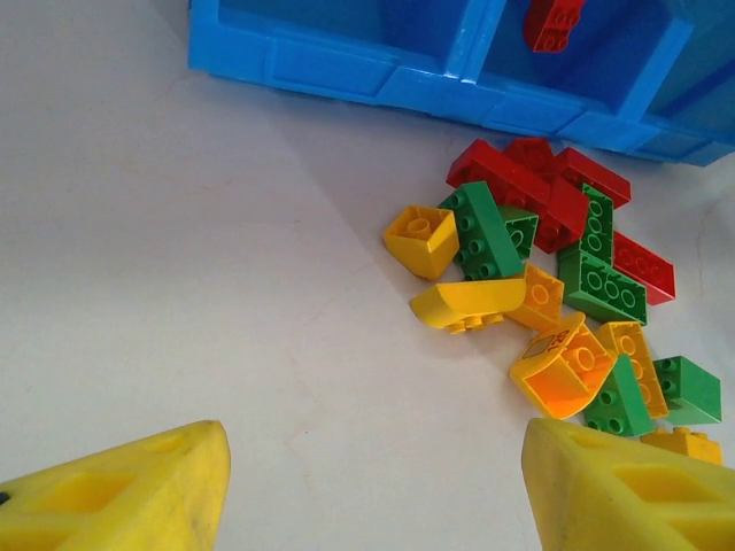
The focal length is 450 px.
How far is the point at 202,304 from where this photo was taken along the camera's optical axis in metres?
0.221

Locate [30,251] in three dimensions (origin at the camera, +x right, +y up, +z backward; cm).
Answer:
(-15.1, 1.0, -19.9)

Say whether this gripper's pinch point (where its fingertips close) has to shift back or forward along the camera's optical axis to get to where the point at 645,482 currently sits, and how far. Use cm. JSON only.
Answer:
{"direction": "back", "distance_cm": 2.3}

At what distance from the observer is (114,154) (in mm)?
229

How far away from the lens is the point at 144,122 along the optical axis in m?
0.242

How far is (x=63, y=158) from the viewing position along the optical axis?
0.718ft

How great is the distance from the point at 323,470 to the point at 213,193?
15.4 centimetres

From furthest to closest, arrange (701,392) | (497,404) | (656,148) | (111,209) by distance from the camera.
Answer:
(656,148)
(701,392)
(497,404)
(111,209)

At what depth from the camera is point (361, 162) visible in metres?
0.291

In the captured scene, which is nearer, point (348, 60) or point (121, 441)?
point (121, 441)

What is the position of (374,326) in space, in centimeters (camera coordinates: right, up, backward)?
(0.4, -2.9, -25.4)

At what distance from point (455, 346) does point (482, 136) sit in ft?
0.559

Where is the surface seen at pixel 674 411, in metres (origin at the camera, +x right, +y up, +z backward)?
(0.208, -0.093, -0.304)

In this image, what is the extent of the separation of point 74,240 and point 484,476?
0.241 metres

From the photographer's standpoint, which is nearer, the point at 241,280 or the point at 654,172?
the point at 241,280

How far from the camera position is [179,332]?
0.212 meters

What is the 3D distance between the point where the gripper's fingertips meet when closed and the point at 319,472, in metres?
0.138

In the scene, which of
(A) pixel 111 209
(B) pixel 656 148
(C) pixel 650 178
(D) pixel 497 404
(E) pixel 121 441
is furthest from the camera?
(C) pixel 650 178

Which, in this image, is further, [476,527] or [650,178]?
[650,178]

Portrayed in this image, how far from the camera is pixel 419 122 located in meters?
0.325

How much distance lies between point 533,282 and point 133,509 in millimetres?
267

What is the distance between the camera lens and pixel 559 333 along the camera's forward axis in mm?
265

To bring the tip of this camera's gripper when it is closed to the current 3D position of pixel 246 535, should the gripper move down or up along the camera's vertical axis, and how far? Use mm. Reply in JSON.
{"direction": "down", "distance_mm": 78}

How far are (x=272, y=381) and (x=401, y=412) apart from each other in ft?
0.234

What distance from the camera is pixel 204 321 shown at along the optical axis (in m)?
0.219

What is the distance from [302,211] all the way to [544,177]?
0.585 ft

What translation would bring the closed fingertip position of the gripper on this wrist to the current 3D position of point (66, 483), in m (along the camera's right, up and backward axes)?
(-0.048, 0.003, 0.025)
